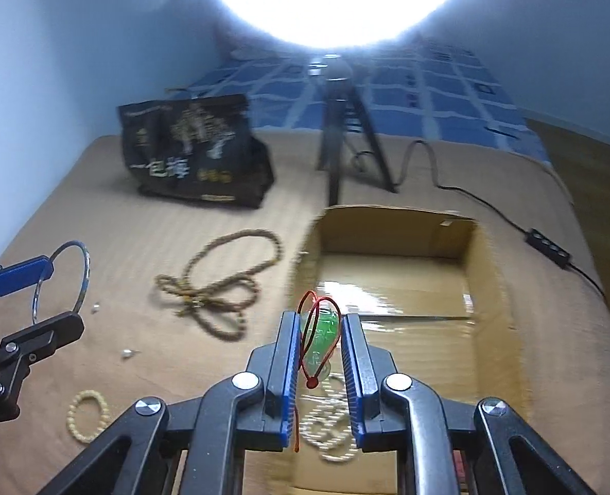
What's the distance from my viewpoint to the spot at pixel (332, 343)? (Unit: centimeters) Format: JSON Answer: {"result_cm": 12.3}
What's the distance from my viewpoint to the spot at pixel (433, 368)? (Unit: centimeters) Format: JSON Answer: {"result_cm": 24.7}
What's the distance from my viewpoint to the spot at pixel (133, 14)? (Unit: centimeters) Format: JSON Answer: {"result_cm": 57.7}
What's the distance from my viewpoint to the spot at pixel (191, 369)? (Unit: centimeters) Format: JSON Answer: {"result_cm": 27.0}
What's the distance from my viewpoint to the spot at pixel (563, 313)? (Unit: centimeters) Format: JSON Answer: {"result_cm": 26.0}
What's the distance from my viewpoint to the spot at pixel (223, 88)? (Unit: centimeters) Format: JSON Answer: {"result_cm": 81.8}
